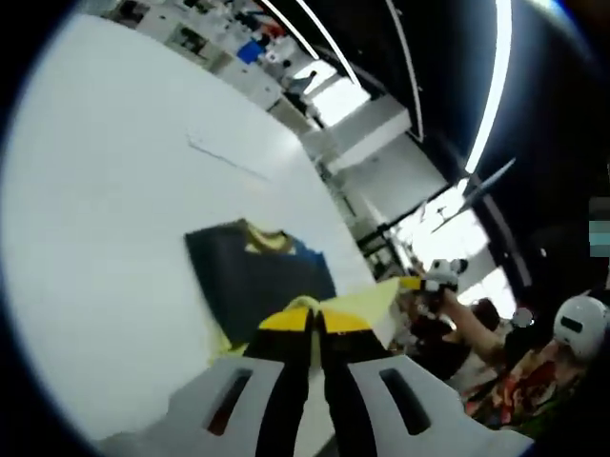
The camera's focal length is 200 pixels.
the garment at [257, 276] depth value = 28 centimeters
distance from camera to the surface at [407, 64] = 213 centimeters
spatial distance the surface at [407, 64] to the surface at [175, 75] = 325 centimeters
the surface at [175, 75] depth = 38 centimeters
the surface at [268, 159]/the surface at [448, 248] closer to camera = The surface at [268, 159]
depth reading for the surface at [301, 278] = 37 centimeters
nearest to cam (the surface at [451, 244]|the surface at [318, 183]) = The surface at [318, 183]
